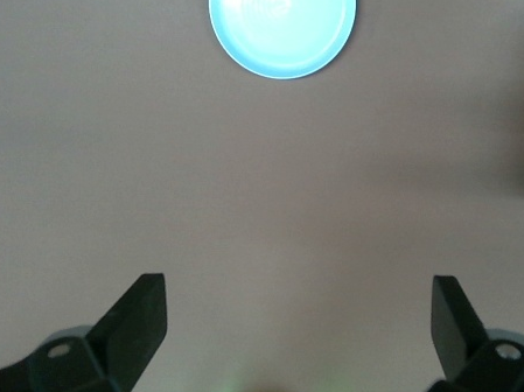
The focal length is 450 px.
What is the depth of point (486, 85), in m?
0.59
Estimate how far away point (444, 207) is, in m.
0.63
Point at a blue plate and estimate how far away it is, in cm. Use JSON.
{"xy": [283, 1], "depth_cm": 57.5}
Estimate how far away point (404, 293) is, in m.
0.66
